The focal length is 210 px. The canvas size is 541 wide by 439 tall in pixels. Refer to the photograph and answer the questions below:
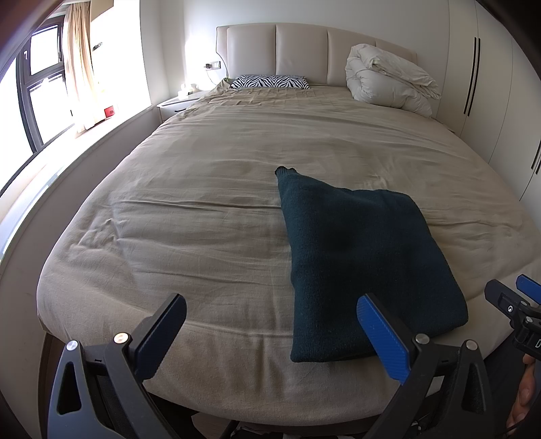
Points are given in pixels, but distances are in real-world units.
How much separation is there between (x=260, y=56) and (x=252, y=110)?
116.3 centimetres

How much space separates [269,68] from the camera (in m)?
1.379

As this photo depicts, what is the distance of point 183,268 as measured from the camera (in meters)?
0.238

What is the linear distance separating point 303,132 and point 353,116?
0.387 meters

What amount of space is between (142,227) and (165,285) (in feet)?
0.408

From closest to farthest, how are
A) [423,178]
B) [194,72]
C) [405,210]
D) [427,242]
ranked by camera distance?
[427,242]
[405,210]
[423,178]
[194,72]

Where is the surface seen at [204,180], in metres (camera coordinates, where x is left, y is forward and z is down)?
(0.128, 0.370, -0.097)

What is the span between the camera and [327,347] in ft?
0.504

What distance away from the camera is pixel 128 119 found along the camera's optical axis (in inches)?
43.58

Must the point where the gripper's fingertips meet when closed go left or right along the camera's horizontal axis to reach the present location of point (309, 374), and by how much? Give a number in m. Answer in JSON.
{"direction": "right", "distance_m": 0.035}

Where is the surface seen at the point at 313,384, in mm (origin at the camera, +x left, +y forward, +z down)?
(-39, 153, 144)

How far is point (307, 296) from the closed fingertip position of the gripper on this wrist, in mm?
69

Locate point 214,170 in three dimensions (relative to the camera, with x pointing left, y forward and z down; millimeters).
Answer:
(117, 395, -124)

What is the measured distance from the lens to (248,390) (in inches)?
5.82

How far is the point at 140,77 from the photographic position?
126.6cm

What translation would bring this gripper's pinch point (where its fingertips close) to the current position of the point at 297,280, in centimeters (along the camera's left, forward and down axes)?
(-2.6, 7.3, 1.5)

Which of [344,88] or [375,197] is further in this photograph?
[344,88]

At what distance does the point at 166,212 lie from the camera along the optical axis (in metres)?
0.308

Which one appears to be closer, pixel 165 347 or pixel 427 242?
pixel 165 347

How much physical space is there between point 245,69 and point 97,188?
5.461 feet

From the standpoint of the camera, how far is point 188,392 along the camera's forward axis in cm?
14.2

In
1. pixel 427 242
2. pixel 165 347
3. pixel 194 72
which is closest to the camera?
pixel 165 347

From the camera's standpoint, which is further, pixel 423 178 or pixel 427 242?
pixel 423 178

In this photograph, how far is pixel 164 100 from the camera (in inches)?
66.41

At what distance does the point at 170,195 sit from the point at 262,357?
30.4 cm

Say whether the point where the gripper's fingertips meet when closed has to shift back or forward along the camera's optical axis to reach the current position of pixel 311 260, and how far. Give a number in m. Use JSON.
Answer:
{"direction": "forward", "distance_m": 0.078}

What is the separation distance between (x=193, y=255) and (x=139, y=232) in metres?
0.113
